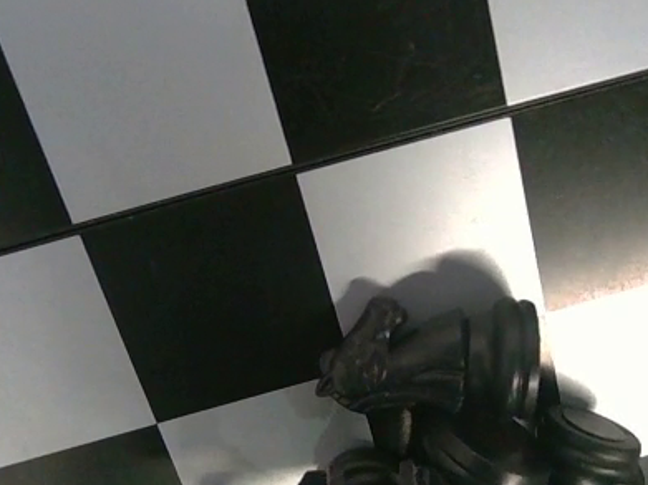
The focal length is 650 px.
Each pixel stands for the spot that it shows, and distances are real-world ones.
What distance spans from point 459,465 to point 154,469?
0.05m

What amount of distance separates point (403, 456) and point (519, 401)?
0.070 feet

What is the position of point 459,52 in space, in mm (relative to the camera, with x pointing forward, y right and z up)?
(90, 19, 26)

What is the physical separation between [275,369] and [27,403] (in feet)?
0.12

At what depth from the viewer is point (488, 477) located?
0.283ft

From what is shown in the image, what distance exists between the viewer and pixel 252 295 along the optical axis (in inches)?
3.82

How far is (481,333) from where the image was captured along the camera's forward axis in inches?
3.52

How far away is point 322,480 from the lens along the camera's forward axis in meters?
0.09

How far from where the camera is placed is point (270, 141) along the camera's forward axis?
0.09m

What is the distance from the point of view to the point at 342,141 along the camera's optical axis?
92 millimetres

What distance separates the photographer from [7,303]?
0.314 ft

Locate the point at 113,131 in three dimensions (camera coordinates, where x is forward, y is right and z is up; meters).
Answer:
(0.090, -0.028, 0.015)

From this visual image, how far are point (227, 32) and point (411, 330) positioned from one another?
0.05 m

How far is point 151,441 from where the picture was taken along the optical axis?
10.3 cm

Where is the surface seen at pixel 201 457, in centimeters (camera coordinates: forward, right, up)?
(10.4, -1.9, -3.4)

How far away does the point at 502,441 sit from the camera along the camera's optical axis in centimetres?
8.8
